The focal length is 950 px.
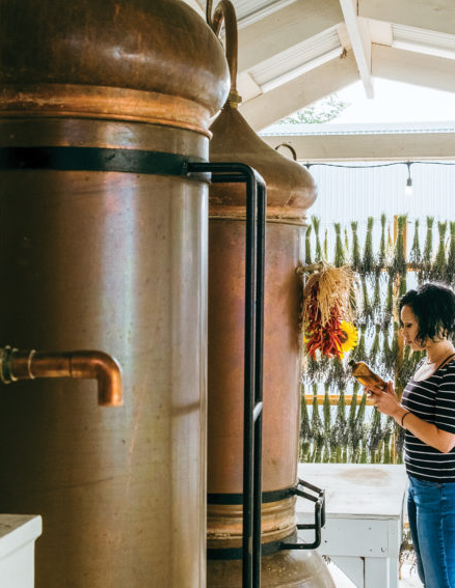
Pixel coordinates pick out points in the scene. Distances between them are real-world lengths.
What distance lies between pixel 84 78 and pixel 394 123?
692 cm

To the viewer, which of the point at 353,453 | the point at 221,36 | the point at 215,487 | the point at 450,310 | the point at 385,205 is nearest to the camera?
the point at 215,487

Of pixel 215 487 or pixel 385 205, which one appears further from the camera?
pixel 385 205

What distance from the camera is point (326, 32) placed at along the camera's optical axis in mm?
5459

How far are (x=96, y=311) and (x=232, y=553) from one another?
0.93 m

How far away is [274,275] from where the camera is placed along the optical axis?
215cm

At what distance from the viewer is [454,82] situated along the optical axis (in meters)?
5.65

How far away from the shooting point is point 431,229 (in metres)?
5.28

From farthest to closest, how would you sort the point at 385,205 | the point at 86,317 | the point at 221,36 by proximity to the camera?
1. the point at 385,205
2. the point at 221,36
3. the point at 86,317

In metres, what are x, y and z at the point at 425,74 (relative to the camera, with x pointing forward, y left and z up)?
(5.72, -1.19, 1.32)

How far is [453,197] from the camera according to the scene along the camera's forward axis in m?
6.02

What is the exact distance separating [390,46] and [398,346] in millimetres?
1860

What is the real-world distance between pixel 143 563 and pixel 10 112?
1.90ft

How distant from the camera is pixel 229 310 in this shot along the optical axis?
1.92 metres

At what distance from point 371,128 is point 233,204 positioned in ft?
18.2

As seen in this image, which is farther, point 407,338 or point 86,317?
point 407,338

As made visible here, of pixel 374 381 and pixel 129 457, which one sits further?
pixel 374 381

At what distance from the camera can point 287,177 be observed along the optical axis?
2.13 meters

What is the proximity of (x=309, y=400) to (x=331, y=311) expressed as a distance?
327cm

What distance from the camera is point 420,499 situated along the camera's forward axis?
342 centimetres

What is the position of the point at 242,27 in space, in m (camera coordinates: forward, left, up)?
(5.05, -0.08, 1.39)

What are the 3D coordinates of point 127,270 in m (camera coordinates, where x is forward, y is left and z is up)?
(1.17, 0.12, 0.03)

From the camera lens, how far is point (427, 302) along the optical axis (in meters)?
3.41
